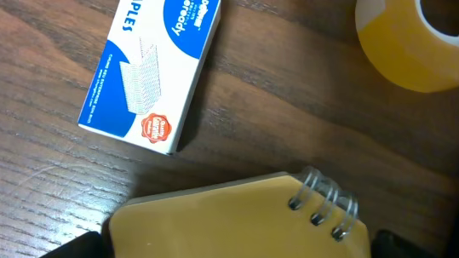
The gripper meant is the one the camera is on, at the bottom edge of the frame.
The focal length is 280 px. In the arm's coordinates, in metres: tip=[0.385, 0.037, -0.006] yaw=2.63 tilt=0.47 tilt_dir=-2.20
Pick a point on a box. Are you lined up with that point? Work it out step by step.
Box: at (162, 30)
Where the gripper would land: (233, 253)
Offset right in the picture: about -0.023 m
Offset up in the picture: about 0.072 m
Picture right, in the arm's axes = (cos(yaw), sin(yaw)) = (cos(2.63), sin(2.63)) = (-0.872, 0.490)
Picture up, in the arm's axes = (-sin(yaw), cos(yaw)) = (-0.490, -0.872)
Move = offset right * picture right + offset up * picture up = -0.023 * (-0.872, 0.490) + 0.072 * (-0.490, -0.872) = (-0.015, -0.074) m
New position = tip + move = (0.385, 0.037) + (-0.015, -0.074) = (0.370, -0.037) m
Length of the move = sqrt((-0.015)^2 + (-0.074)^2) = 0.076 m
Lined up (within 0.02 m)? 0.076 >= 0.02, so no
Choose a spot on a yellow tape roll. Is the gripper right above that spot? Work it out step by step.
Yellow tape roll: at (430, 60)
Where the gripper would land: (233, 253)
Offset right in the picture: about 0.061 m
Offset up in the picture: about 0.064 m
Picture right, in the arm's axes = (cos(yaw), sin(yaw)) = (cos(2.63), sin(2.63)) = (-0.872, 0.490)
Picture up, in the arm's axes = (-sin(yaw), cos(yaw)) = (-0.490, -0.872)
Move = offset right * picture right + offset up * picture up = 0.061 * (-0.872, 0.490) + 0.064 * (-0.490, -0.872) = (-0.085, -0.026) m
New position = tip + move = (0.385, 0.037) + (-0.085, -0.026) = (0.300, 0.011) m
Length of the move = sqrt((-0.085)^2 + (-0.026)^2) = 0.089 m
Lined up (within 0.02 m)? 0.089 >= 0.02, so no
